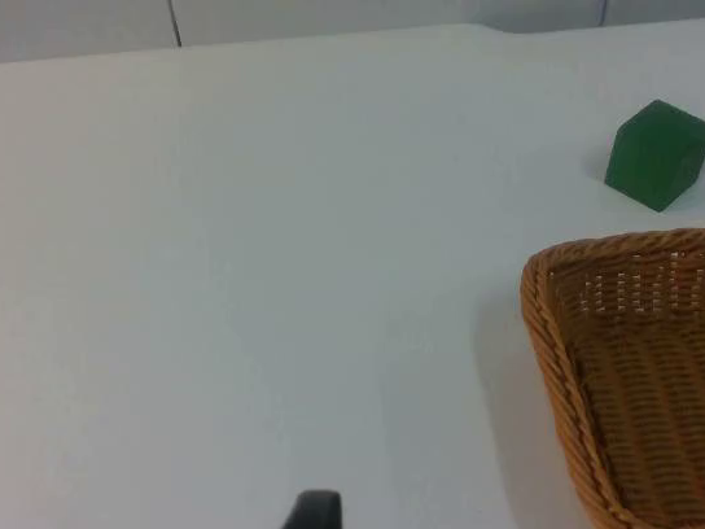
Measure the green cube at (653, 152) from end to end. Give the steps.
Actual span ≈ 6.9 cm
Opposite edges: (616, 134), (698, 174)
Span in pixels = √((698 − 616)² + (174 − 134)²) = 91 px
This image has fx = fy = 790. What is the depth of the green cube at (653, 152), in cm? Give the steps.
Distance from the camera = focal length × actual span / span in pixels = 790 × 6.9 / 91 = 59.9 cm
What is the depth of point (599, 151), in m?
0.62
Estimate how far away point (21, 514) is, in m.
0.43
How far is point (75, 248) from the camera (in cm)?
56.9
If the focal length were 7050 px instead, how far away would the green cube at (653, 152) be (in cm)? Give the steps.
Distance from the camera = focal length × actual span / span in pixels = 7050 × 6.9 / 91 = 534.6 cm
